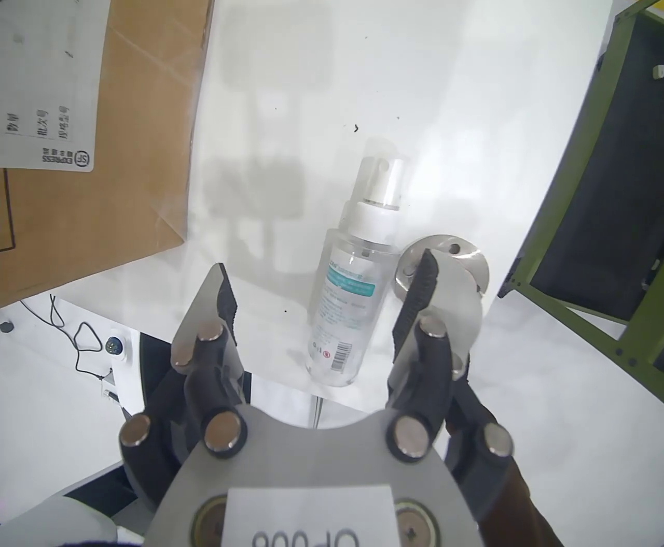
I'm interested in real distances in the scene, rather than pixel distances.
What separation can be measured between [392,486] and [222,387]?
4.9 cm

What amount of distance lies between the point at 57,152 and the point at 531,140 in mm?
230

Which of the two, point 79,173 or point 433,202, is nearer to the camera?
point 79,173

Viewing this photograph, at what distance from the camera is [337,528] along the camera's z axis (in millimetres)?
42

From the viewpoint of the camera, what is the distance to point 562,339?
0.749 meters

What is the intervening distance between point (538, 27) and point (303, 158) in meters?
0.147

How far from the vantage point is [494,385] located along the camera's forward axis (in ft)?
2.731

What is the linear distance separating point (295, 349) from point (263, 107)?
175 millimetres

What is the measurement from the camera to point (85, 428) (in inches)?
54.28

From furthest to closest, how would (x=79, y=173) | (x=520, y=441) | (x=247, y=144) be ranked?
(x=520, y=441), (x=247, y=144), (x=79, y=173)

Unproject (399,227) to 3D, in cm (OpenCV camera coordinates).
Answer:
(4.7, -2.3, 15.9)

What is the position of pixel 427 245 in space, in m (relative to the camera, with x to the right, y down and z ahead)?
(0.065, -0.011, 0.156)

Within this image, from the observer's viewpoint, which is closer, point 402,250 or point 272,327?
point 402,250

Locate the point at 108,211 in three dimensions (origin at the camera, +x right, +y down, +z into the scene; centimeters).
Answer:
(-11.2, -2.7, 12.4)

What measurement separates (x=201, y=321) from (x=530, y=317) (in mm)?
971

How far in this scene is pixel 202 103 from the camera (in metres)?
0.159

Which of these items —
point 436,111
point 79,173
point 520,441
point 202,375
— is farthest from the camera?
point 520,441

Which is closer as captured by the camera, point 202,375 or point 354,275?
point 202,375

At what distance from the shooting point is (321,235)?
6.73 inches

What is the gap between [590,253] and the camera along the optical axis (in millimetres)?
553

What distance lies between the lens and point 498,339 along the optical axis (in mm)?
788

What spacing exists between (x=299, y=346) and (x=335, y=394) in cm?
5.2

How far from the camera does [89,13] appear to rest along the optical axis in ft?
0.276
